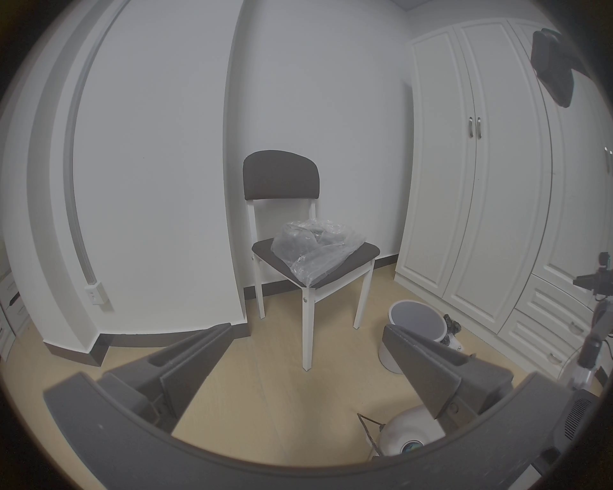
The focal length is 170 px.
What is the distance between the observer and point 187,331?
0.572 meters

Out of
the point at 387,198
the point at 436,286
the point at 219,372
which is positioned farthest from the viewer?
the point at 387,198

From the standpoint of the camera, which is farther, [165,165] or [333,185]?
[333,185]

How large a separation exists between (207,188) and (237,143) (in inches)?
14.52

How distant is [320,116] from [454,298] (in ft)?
4.194

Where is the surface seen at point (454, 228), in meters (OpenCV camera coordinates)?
(0.795, -0.091, 0.709)

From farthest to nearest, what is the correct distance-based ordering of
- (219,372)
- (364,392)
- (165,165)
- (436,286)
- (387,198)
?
1. (387,198)
2. (436,286)
3. (219,372)
4. (364,392)
5. (165,165)

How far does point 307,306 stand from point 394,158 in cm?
121.8

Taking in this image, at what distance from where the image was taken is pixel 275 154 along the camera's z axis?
0.619 m

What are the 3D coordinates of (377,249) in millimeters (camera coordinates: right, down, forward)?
(269, 17, 608)

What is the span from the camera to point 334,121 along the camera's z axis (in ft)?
2.643

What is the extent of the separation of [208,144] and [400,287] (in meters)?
1.357

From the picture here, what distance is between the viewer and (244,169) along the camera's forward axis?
1.846 ft

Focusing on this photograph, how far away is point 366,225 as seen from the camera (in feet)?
3.804

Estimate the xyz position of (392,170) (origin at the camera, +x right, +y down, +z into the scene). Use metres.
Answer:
(0.642, -0.565, 1.091)

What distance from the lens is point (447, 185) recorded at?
70.1cm

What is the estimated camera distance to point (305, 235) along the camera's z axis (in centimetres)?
51.0

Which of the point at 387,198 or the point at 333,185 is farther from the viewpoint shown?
the point at 387,198

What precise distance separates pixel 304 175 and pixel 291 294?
714 millimetres

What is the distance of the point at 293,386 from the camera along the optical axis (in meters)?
0.491

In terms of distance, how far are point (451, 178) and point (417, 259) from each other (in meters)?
0.541

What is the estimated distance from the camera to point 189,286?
52.8 cm
